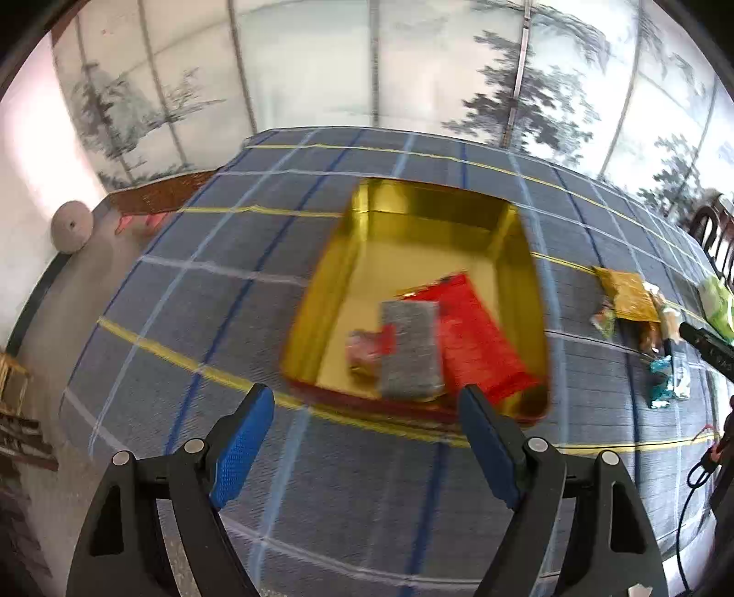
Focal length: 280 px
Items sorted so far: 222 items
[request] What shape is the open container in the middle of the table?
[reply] It is rectangular with rounded corners.
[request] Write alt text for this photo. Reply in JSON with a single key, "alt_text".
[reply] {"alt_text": "Two gripper fingers in front of an open container holding a few items, on a table with a checked cloth"}
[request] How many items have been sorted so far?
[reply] So far, 222 items have been sorted.
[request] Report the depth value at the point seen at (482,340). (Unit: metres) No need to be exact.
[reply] 0.19
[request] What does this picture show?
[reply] A robot gripper's view of a table with a plaid cloth, where an open gold-coloured container holds some packaged items and more small packets lie off to the right.
